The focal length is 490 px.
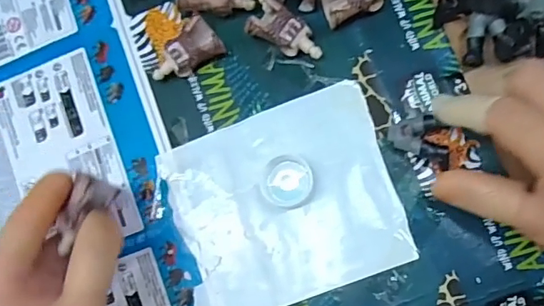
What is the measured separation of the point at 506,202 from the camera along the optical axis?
0.846 ft

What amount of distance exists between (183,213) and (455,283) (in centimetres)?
17.7

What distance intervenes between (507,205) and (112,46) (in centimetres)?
27.4

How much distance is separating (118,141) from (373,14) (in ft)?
0.620

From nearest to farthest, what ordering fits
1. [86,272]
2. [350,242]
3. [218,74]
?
[86,272]
[350,242]
[218,74]

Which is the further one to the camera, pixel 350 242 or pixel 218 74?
pixel 218 74

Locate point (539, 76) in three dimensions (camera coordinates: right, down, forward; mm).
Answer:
(135, -38, 247)

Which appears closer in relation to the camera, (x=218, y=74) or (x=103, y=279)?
(x=103, y=279)

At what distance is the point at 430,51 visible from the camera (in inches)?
12.50

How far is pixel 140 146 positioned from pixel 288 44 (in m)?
0.119

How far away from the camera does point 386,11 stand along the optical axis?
326mm

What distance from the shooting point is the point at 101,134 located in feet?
1.133

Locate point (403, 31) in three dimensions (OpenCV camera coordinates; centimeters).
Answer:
(8.5, -7.6, 32.2)

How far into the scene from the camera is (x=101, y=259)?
27.6 cm

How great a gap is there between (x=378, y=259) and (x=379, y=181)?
4.8 centimetres

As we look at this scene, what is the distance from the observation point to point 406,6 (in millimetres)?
325

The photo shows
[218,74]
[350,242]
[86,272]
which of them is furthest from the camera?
[218,74]

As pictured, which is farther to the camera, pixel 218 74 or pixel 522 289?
pixel 218 74

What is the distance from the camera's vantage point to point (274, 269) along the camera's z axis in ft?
1.000

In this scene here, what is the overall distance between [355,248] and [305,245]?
32 mm

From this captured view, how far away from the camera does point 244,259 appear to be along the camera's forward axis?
12.31 inches

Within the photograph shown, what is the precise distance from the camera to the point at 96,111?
349 millimetres

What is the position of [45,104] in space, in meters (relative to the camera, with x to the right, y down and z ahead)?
(-0.156, -0.032, 0.357)
